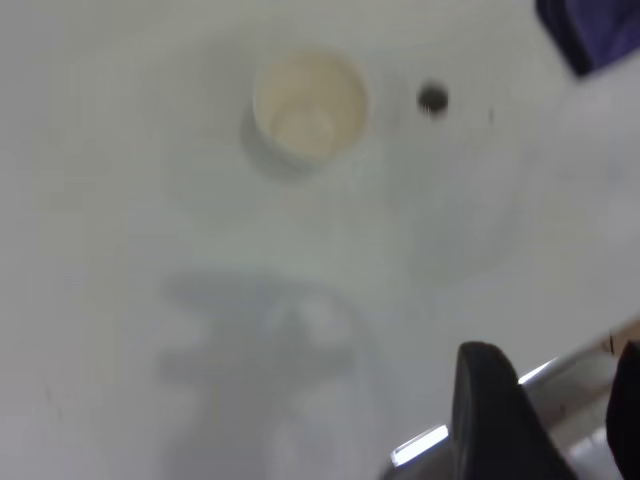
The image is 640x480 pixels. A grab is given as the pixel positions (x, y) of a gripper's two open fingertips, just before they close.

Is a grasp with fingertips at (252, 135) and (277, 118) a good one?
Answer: Yes

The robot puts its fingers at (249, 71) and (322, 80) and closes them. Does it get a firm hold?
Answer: No

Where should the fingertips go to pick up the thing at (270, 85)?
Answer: [[262, 52], [309, 104]]

